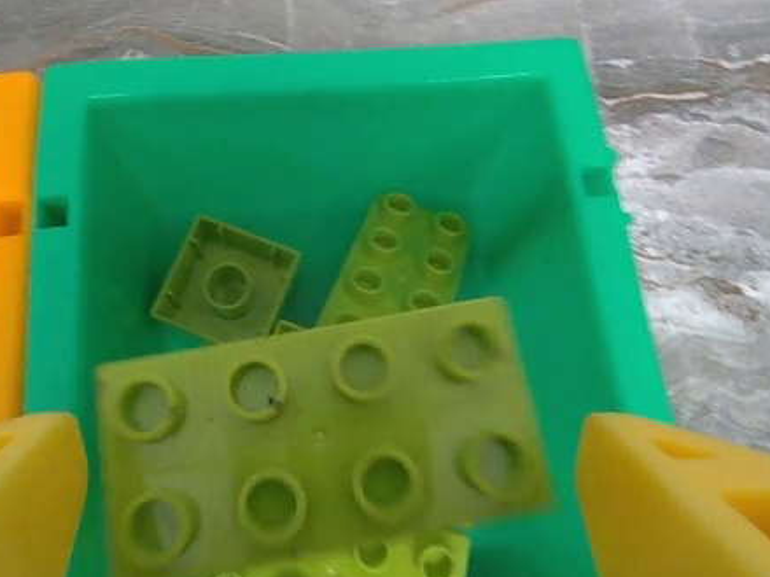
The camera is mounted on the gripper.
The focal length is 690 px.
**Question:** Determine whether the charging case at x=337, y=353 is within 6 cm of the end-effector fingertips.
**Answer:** I can't spot any charging case.

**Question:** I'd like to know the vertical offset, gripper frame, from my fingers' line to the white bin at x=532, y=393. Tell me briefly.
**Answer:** I can't spot any white bin.

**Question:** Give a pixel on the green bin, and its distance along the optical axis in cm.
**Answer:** x=312, y=77, 15.0 cm

